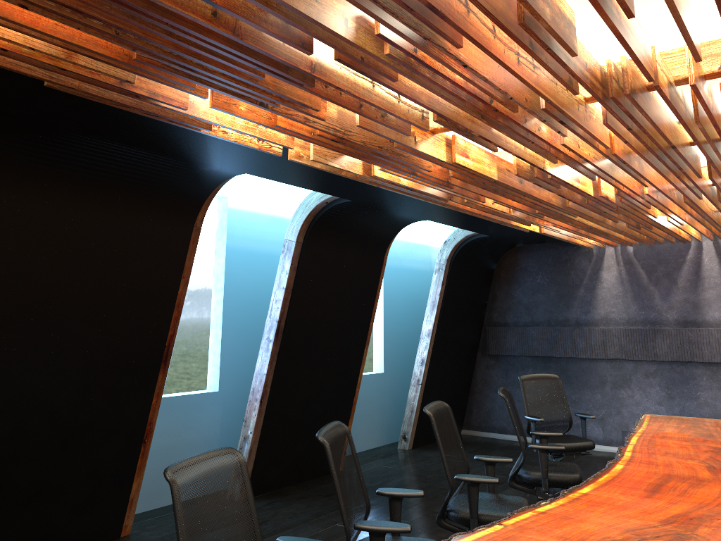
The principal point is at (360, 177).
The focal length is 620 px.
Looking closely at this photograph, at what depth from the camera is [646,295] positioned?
8.99 metres

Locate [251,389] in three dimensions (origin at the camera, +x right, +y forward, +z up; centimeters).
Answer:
(-116, 657, -225)

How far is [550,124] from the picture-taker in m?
3.50

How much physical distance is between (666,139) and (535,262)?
6560 mm

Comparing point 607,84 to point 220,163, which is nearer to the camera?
point 607,84

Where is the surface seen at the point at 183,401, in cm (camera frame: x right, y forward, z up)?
(-188, 657, -238)

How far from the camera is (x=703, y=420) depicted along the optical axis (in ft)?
21.2

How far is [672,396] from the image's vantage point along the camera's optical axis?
337 inches

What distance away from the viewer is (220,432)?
691 cm

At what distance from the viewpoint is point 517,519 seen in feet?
10.6

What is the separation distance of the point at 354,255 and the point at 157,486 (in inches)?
124

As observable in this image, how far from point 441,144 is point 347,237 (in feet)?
10.1

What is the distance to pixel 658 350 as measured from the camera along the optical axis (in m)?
8.75

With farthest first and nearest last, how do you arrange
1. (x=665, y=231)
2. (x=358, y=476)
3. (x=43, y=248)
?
1. (x=665, y=231)
2. (x=43, y=248)
3. (x=358, y=476)

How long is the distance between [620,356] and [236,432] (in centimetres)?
558

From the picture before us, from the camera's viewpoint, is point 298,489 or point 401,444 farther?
point 401,444

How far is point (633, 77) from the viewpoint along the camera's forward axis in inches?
124

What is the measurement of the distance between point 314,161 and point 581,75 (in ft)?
7.05

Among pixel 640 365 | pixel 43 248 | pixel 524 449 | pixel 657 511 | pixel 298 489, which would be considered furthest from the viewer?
pixel 640 365

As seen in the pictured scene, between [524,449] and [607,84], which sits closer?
[607,84]

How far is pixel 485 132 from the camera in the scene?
3769 mm

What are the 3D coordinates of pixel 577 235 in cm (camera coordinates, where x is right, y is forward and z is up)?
(295, 839, -79)

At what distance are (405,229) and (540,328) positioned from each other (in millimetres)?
2695
